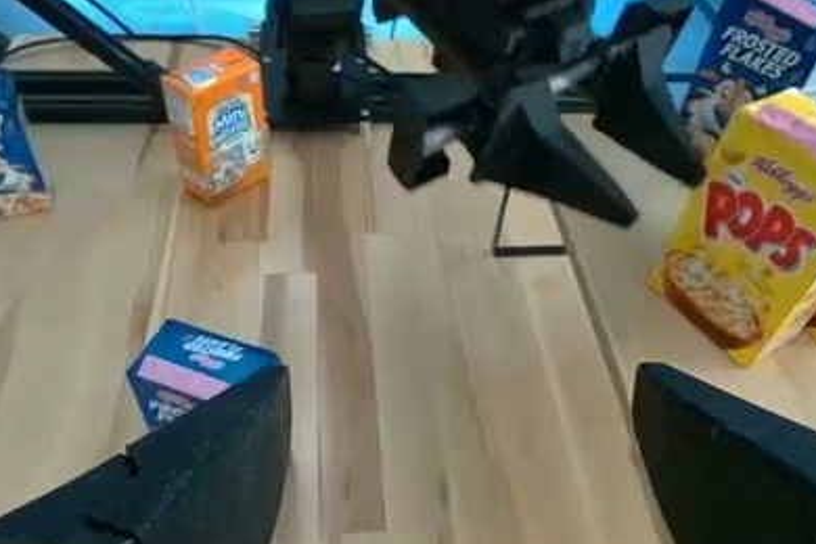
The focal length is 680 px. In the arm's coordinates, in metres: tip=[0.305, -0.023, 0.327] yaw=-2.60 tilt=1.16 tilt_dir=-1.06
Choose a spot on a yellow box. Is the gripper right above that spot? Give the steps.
Yellow box: pixel (808, 183)
Spot straight below the gripper: below the image
Error right in the image ≈ 0.173 m
Error up in the image ≈ 0.176 m
Image right, in the arm's axes = (cos(yaw), sin(yaw)) = (cos(-2.60), sin(-2.60)) = (-0.857, -0.516)
Image up, in the arm's axes = (-sin(yaw), cos(yaw)) = (0.516, -0.857)
Move = error right * image right + error up * image up = 0.173 * (-0.857, -0.516) + 0.176 * (0.516, -0.857) = (-0.057, -0.240) m
Goal = tip + move = (0.305, -0.023) + (-0.057, -0.240) = (0.248, -0.263) m
Distance to move = sqrt((-0.057)^2 + (-0.240)^2) = 0.247 m
Lined up (within 0.02 m)? 0.247 >= 0.02, so no
